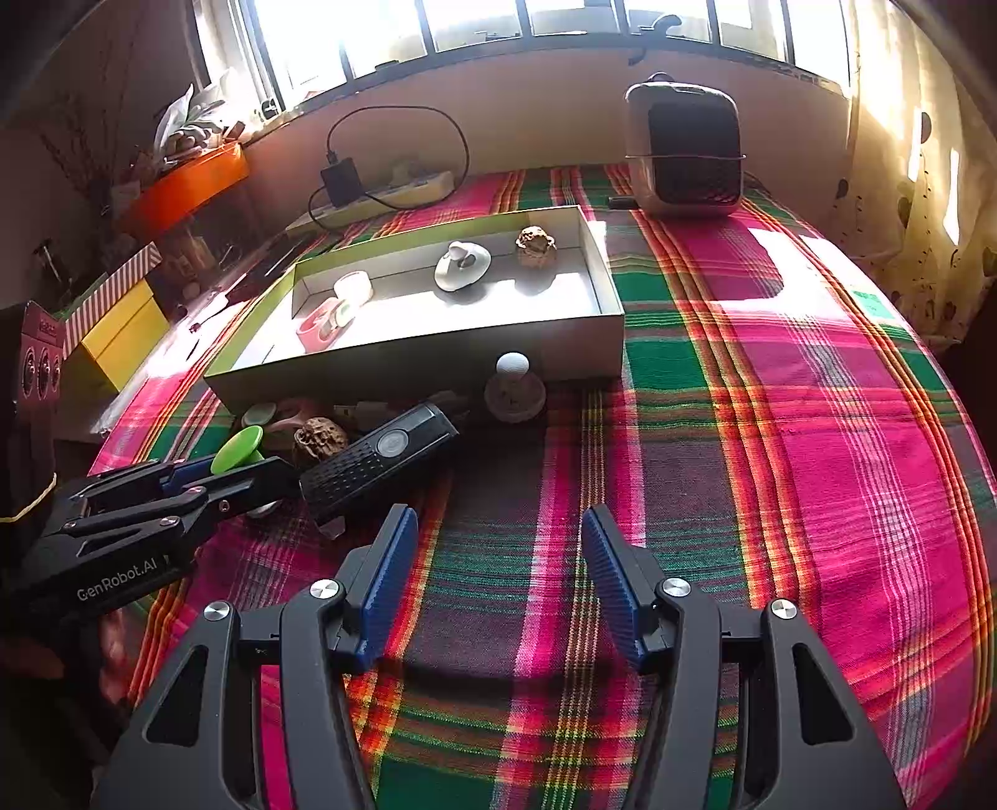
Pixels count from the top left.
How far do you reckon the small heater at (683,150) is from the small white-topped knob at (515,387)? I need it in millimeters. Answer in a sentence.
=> The real-world distance between the small heater at (683,150) and the small white-topped knob at (515,387) is approximately 278 mm.
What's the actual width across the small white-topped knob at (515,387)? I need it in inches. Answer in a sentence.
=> To grasp the small white-topped knob at (515,387), the gripper must open about 1.0 in.
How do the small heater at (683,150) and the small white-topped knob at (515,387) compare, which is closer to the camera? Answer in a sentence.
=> Of the small heater at (683,150) and the small white-topped knob at (515,387), nearest the camera position is the small white-topped knob.
